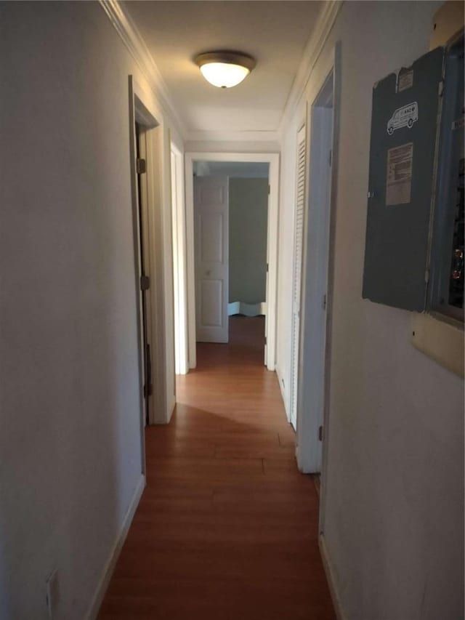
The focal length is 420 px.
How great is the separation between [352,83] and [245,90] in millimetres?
1622

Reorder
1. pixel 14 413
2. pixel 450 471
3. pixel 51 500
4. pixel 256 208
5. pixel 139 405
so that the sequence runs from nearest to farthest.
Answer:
pixel 450 471 < pixel 14 413 < pixel 51 500 < pixel 139 405 < pixel 256 208

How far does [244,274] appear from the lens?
731 centimetres

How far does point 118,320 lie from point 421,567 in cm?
147

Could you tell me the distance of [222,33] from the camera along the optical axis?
1.97 metres

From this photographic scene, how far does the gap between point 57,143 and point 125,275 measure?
0.85 meters

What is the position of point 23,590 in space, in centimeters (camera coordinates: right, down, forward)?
(-54, 72, 109)

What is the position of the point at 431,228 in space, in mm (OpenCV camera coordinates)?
(388, -158, 826)

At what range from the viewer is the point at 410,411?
0.94 m

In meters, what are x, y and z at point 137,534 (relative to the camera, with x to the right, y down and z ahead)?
(-0.46, 1.08, 2.05)

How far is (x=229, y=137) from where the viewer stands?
13.5ft

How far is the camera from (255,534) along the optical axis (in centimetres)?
206

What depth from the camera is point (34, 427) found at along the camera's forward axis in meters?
1.13

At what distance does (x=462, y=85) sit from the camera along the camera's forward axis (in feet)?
2.46

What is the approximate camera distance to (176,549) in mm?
1964

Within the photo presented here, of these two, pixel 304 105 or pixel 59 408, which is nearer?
pixel 59 408

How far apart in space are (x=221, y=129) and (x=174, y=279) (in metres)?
1.48

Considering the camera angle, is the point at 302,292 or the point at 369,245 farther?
the point at 302,292

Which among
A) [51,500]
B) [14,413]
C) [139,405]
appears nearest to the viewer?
[14,413]

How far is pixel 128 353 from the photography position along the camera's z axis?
210 cm

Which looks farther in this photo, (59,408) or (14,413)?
(59,408)

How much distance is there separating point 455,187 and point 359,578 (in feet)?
3.98

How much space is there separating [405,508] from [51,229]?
1.17 metres
